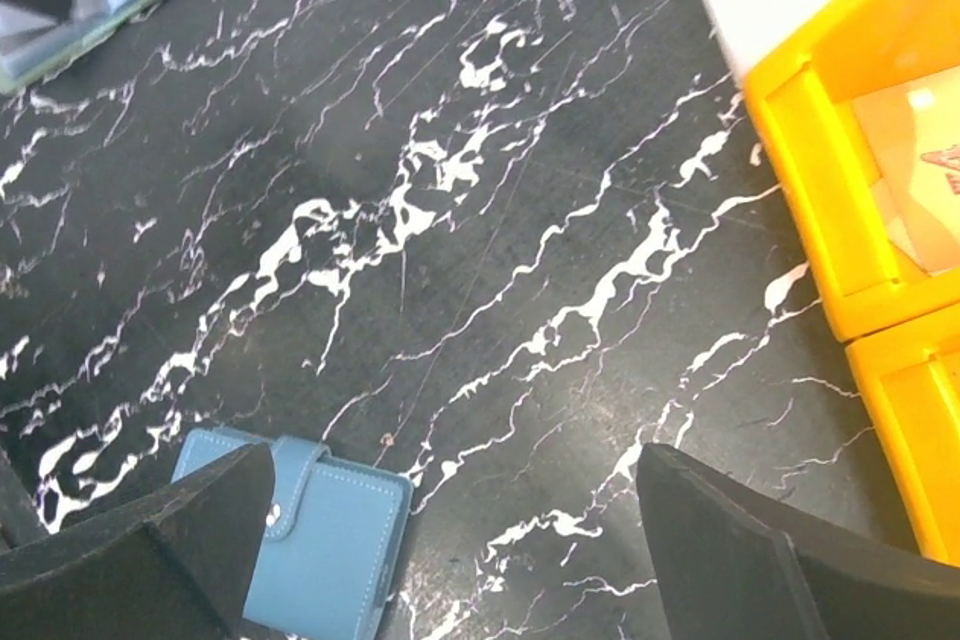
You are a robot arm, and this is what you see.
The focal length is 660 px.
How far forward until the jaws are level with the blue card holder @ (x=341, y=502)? The approach depth from the fingertips to the blue card holder @ (x=341, y=502) is about 2in.
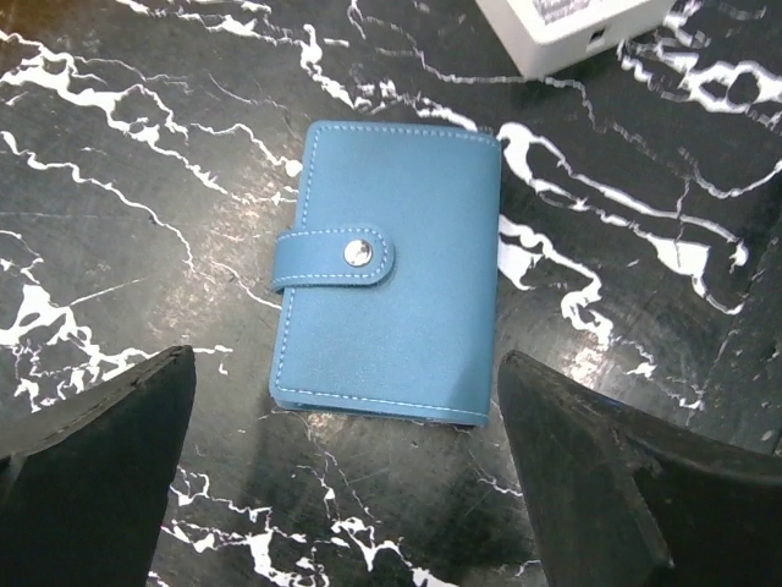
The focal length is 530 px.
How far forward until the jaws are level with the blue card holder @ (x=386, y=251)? The approach depth from the fingertips to the blue card holder @ (x=386, y=251) is about 2in.
